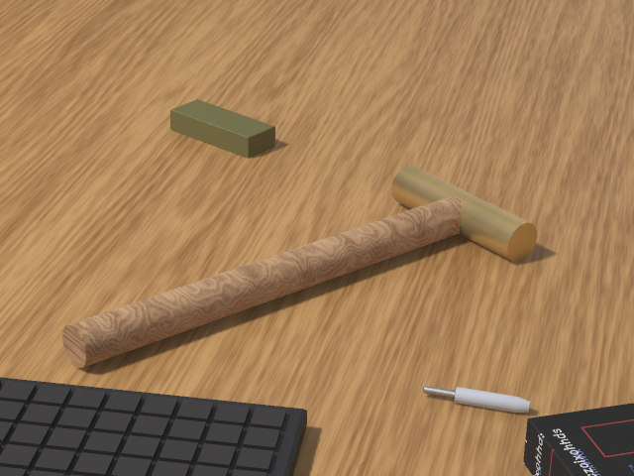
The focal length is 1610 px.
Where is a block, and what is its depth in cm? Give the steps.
Position in the image: (223, 128)
Opposite edges: (170, 110), (273, 146)
Apparent size = sqrt((273 - 170)^2 + (146 - 110)^2) = 109 px
Actual size: about 8.4 cm
Depth = focal length * actual size / apparent size = 1610 * 8.4 / 109 = 124.1 cm
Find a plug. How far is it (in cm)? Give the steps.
Position in the image: (482, 399)
Opposite edges: (423, 389), (529, 406)
Apparent size = sqrt((529 - 423)^2 + (406 - 389)^2) = 107 px
Actual size: about 5.8 cm
Depth = focal length * actual size / apparent size = 1610 * 5.8 / 107 = 87.3 cm
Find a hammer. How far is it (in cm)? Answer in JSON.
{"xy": [306, 267], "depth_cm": 96.4}
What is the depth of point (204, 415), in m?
0.820
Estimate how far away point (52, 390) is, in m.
0.837
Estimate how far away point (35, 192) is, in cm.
109.4
